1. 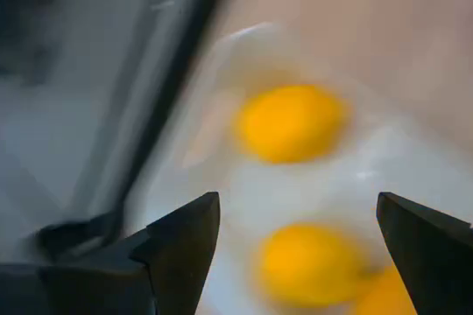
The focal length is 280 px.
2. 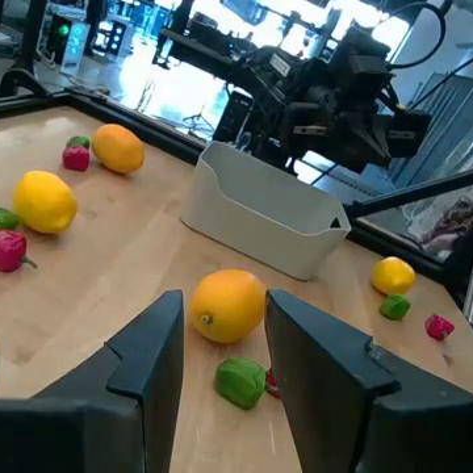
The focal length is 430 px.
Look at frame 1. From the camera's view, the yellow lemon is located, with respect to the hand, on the right.
